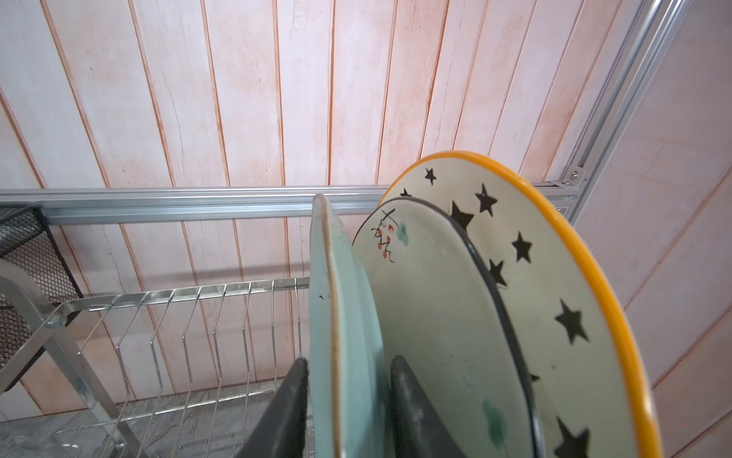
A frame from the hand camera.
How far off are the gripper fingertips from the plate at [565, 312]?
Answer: 7.6 cm.
